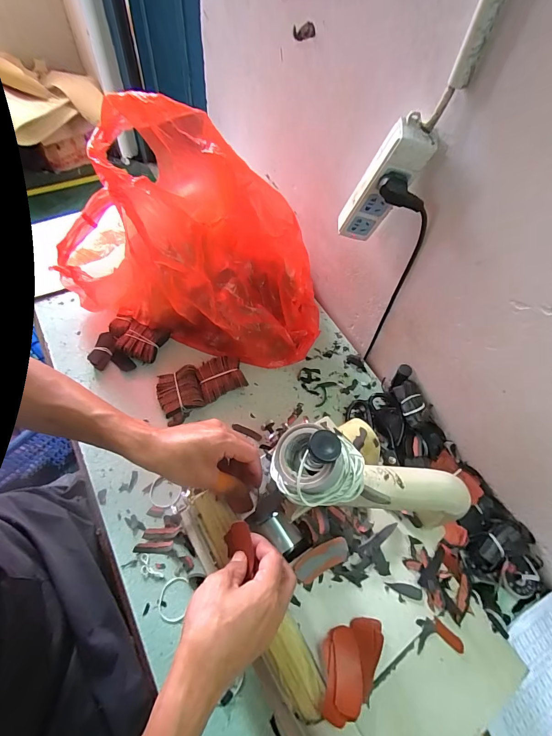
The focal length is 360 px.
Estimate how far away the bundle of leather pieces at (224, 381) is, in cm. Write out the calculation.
Edge pixels: (199, 383), (239, 364)
Real size ≈ 8.4 cm
Size in pixels = √((239 − 199)² + (383 − 364)²) = 44 px
Depth = focal length × real size / size in pixels = 360 × 8.4 / 44 = 68.7 cm
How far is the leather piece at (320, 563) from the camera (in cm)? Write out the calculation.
Edge pixels: (295, 575), (346, 542)
Real size ≈ 6.8 cm
Size in pixels = √((346 − 295)² + (575 − 542)²) = 61 px
Depth = focal length × real size / size in pixels = 360 × 6.8 / 61 = 40.1 cm
